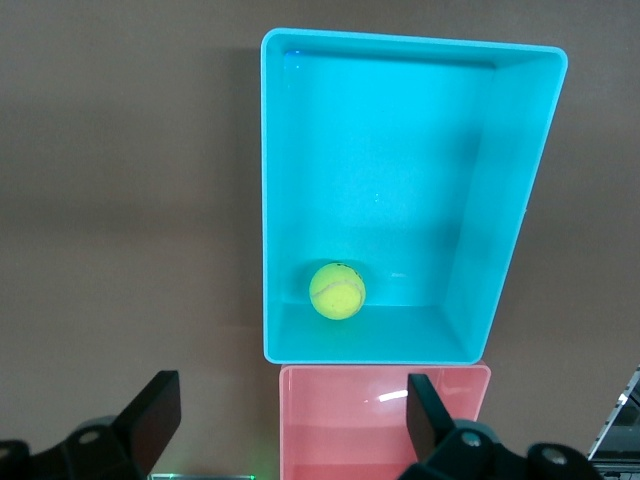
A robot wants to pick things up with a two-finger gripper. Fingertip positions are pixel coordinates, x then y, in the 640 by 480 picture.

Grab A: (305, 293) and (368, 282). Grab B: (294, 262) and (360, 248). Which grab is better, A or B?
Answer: A

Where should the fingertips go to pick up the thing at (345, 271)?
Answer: [[301, 293], [372, 282]]

